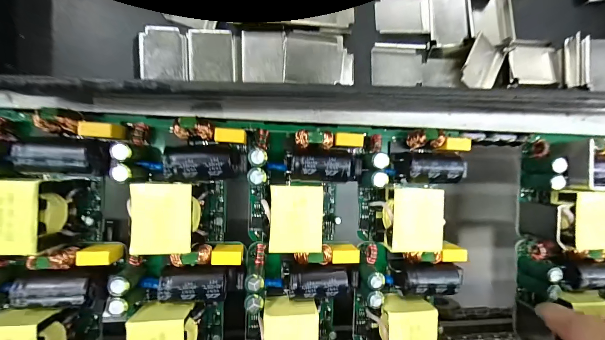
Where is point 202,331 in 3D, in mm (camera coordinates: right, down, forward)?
(-46, 75, 131)

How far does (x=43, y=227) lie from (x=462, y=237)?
285mm

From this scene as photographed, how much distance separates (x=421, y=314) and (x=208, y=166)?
0.370 ft

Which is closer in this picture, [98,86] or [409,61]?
[98,86]

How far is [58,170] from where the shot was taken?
0.368 feet

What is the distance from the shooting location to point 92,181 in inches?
4.93

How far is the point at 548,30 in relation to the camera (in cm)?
15.0

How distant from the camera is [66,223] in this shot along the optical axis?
0.12 m

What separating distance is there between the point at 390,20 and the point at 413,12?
0.01 m

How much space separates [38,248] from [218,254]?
6.5cm

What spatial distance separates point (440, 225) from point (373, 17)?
0.315ft

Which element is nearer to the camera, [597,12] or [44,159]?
[44,159]

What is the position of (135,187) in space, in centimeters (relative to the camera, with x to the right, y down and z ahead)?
(-6.4, 0.7, 10.9)

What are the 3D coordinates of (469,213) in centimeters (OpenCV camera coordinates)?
(14.8, 3.9, 25.2)

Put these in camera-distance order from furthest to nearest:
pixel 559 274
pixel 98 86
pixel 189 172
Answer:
1. pixel 559 274
2. pixel 189 172
3. pixel 98 86

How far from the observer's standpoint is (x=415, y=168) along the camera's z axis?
12.8 centimetres

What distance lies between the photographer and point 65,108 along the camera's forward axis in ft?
0.38

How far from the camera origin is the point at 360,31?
0.12m

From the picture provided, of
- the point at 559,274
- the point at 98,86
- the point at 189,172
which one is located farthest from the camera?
the point at 559,274

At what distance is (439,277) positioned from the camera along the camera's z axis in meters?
0.13

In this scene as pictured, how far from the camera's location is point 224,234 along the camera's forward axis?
5.33 inches

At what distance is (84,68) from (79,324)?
0.366 feet
